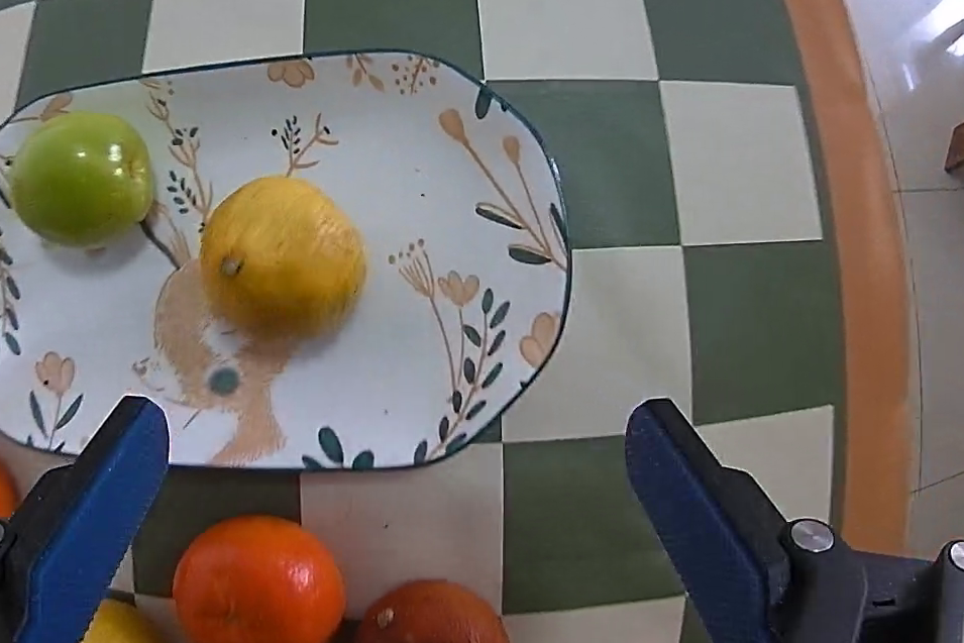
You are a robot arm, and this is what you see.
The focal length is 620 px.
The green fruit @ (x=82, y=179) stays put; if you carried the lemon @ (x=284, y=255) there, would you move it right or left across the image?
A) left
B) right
A
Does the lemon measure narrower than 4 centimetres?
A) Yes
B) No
B
